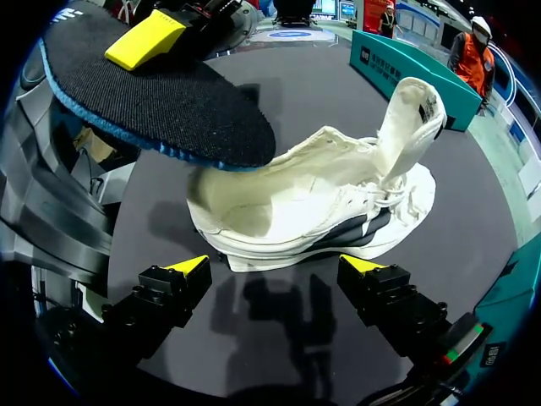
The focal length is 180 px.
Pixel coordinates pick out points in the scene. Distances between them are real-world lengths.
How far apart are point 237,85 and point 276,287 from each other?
0.48 metres

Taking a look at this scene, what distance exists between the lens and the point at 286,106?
1.117ft

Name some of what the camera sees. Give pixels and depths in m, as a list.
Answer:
- insole [161,102]: 0.055 m
- shoe [339,204]: 0.107 m

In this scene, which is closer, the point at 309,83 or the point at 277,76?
the point at 309,83

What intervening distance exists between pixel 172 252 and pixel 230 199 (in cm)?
12.7

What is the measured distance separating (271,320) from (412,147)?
19.9 cm

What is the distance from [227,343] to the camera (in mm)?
146

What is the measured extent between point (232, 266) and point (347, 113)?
339mm

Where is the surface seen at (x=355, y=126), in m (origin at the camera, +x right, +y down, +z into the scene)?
(0.152, -0.127, 0.294)

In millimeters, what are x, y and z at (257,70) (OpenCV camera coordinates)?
(-53, -390, 466)

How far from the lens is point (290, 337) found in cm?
14.8

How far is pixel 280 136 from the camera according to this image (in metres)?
0.29

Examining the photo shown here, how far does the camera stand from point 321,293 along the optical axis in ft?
0.56

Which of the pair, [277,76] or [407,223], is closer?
[407,223]

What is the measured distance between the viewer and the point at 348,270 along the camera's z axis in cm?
9.6

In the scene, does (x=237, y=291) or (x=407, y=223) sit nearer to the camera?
(x=407, y=223)

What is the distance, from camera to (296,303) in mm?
168

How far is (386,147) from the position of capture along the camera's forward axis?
12.9 cm
